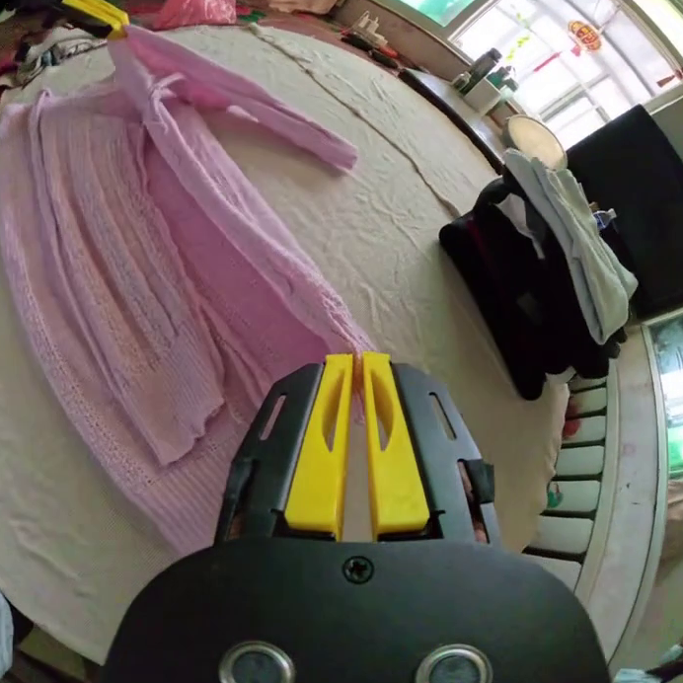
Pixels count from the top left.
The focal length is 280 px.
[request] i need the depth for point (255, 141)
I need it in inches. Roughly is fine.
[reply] 11 in
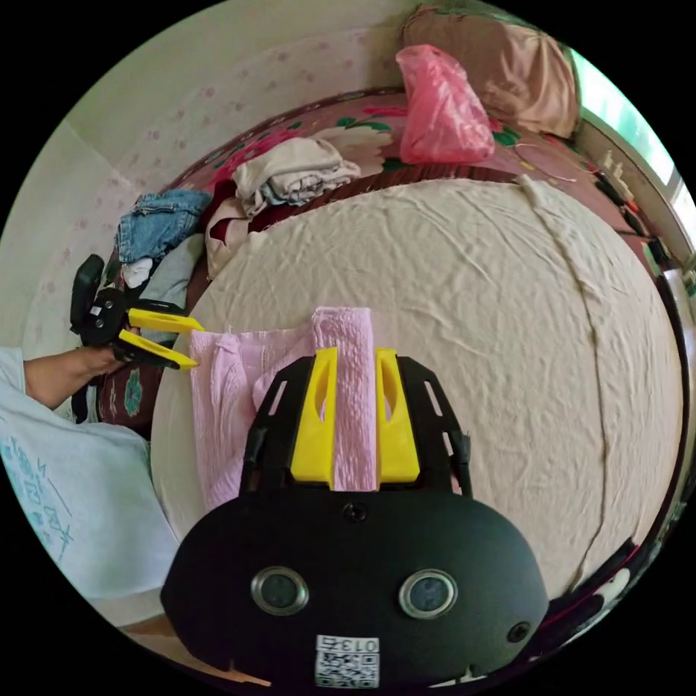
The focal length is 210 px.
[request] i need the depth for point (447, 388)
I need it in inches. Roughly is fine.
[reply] 7 in
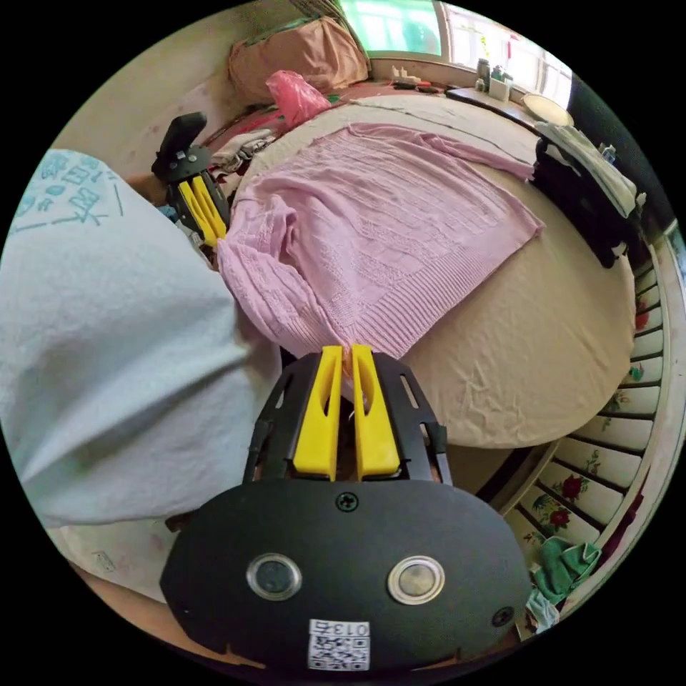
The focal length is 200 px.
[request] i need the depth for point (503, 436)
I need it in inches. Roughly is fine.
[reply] 8 in
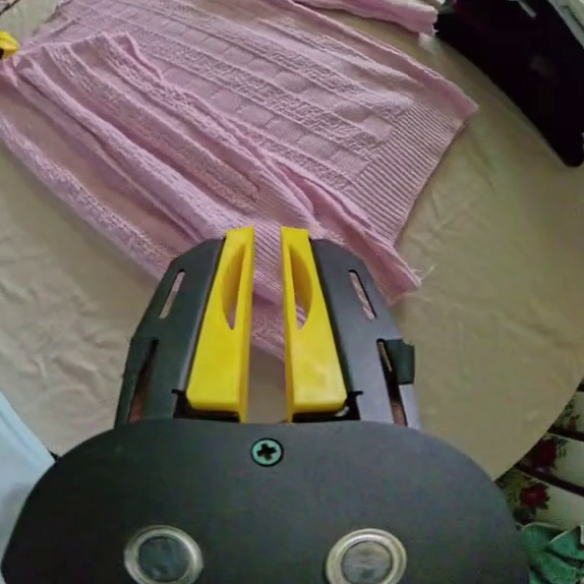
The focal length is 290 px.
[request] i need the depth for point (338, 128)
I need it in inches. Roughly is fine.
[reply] 9 in
